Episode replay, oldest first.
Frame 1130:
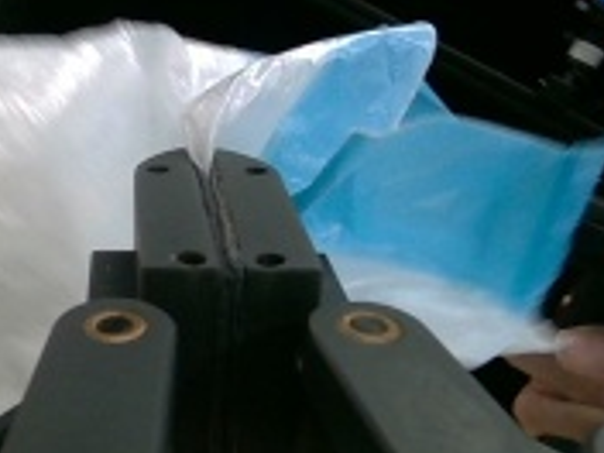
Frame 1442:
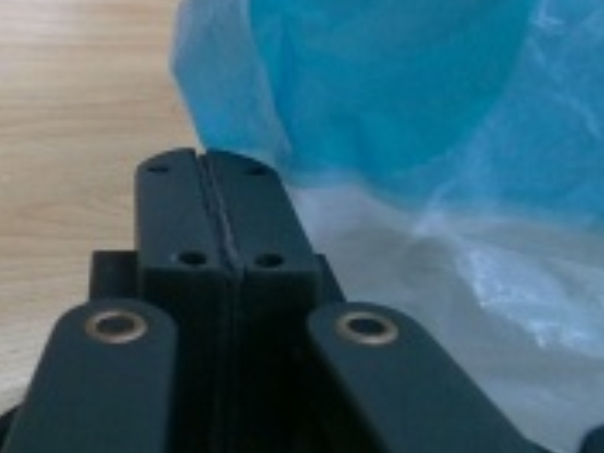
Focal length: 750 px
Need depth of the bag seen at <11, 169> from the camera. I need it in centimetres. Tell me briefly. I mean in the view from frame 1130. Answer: Looks like 14cm.
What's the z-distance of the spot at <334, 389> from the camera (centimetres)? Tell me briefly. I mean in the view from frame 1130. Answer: It's about 7cm away.
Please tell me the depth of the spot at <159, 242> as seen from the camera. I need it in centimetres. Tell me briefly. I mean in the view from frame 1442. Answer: Somewhere near 9cm.
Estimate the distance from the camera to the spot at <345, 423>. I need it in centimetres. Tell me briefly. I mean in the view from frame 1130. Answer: 7cm.
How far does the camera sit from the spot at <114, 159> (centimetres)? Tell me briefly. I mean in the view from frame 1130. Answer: 15cm from the camera.
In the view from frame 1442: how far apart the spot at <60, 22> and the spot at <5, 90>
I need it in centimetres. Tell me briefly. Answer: Around 8cm.
